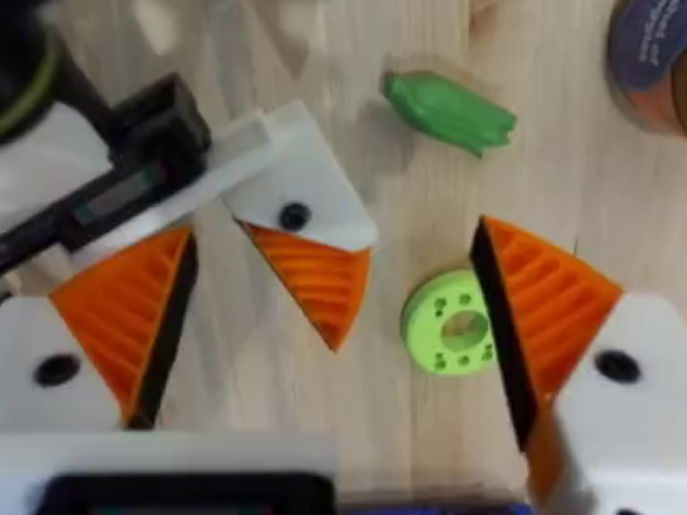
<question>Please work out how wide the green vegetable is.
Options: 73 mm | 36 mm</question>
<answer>36 mm</answer>
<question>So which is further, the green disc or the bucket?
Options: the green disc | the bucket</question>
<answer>the green disc</answer>
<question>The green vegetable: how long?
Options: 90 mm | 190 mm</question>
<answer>90 mm</answer>
